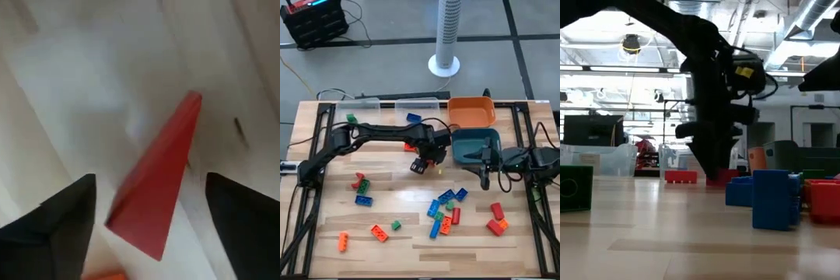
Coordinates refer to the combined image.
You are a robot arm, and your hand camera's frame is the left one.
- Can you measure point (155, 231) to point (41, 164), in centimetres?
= 6.5
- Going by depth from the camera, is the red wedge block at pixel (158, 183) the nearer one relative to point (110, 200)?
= Yes
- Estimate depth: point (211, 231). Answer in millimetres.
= 124
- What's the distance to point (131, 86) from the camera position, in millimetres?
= 110
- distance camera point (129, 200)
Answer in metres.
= 0.087
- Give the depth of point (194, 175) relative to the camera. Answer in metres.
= 0.118
